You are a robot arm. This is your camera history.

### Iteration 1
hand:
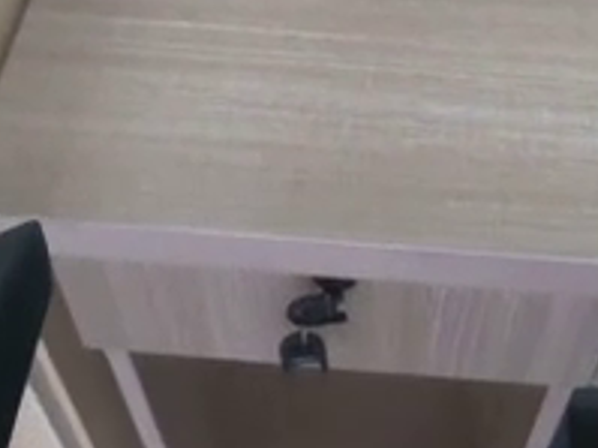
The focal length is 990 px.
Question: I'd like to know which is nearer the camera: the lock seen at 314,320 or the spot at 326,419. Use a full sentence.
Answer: Between the lock seen at 314,320 and the spot at 326,419, the lens is nearest to the lock seen at 314,320.

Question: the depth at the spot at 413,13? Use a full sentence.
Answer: The spot at 413,13 has a depth from the camera of 52.5 centimeters.

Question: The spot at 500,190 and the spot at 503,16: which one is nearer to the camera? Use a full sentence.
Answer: Comparing how far the spot at 500,190 and the spot at 503,16 are from the camera, the nearer is the spot at 500,190.

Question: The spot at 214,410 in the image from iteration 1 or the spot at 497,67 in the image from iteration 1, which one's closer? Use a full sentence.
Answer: Of the spot at 497,67 in the image from iteration 1 and the spot at 214,410 in the image from iteration 1, the camera is closer to the spot at 497,67 in the image from iteration 1.

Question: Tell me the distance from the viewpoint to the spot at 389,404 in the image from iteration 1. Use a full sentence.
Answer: The estimated depth of the spot at 389,404 in the image from iteration 1 from the camera is 102.4 centimeters.


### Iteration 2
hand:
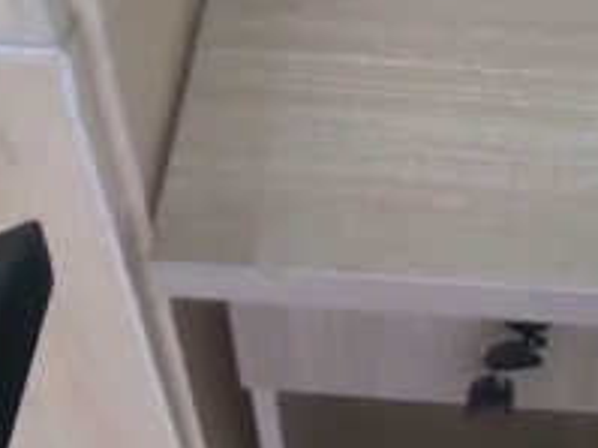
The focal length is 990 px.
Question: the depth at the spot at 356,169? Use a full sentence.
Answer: In camera coordinates, the spot at 356,169 has a depth of 46.0 centimeters.

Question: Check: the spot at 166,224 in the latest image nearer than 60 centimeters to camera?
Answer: Yep


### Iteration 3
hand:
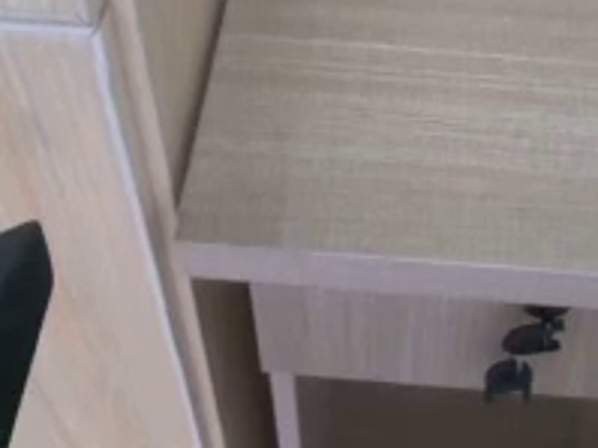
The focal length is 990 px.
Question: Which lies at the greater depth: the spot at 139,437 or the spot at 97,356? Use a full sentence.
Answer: Of the spot at 139,437 and the spot at 97,356, the more distant from the viewpoint is the spot at 139,437.

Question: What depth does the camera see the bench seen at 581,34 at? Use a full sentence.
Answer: The bench seen at 581,34 is at a depth of 51.3 centimeters.

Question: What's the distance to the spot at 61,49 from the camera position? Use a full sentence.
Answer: The spot at 61,49 appears at a camera distance of 36.6 centimeters.


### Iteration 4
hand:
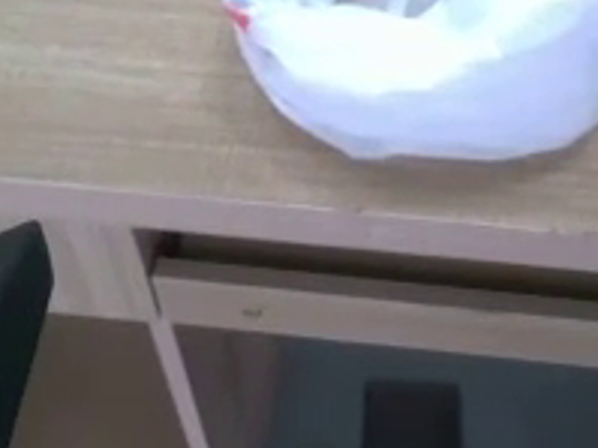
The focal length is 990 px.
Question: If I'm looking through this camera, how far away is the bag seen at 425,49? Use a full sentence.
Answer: The estimated depth of the bag seen at 425,49 from the camera is 42.1 centimeters.


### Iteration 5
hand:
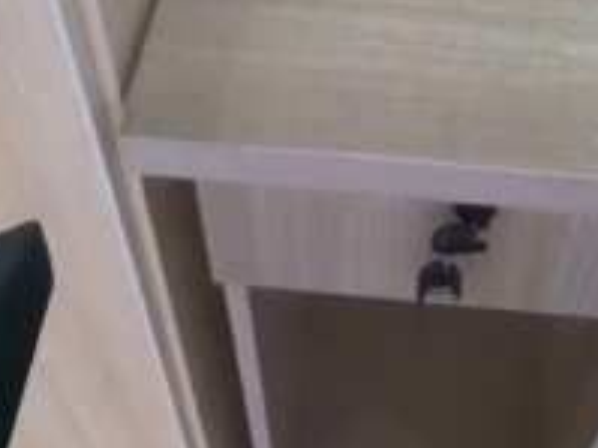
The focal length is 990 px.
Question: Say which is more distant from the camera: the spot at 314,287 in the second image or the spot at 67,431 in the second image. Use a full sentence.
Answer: Ranking the spot at 314,287 in the second image and the spot at 67,431 in the second image by depth, the farther comes out as the spot at 67,431 in the second image.

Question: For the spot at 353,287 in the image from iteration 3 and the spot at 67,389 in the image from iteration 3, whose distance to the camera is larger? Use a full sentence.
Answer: Comparing the spot at 67,389 in the image from iteration 3 and the spot at 353,287 in the image from iteration 3, the more distant object is the spot at 67,389 in the image from iteration 3.

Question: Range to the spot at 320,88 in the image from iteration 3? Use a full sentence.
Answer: The distance between the camera and the spot at 320,88 in the image from iteration 3 comes out to 49.1 centimeters.

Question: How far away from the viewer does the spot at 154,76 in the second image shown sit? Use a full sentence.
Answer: The distance from the camera to the spot at 154,76 in the second image shown is 44.9 centimeters.

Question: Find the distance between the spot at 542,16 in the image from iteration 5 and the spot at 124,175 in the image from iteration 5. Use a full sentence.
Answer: The spot at 124,175 in the image from iteration 5 lies at a distance from the spot at 542,16 in the image from iteration 5 of about 23.1 centimeters.

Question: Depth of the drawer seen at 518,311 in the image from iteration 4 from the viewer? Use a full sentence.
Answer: Measured from the camera, the drawer seen at 518,311 in the image from iteration 4 is 52.4 centimeters away.

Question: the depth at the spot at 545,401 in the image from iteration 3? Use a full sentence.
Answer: The spot at 545,401 in the image from iteration 3 lies at roughly 100.8 centimeters from the camera.

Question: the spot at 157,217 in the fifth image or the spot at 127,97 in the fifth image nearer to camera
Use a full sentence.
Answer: Out of the spot at 157,217 in the fifth image and the spot at 127,97 in the fifth image, closest to the camera is the spot at 127,97 in the fifth image.

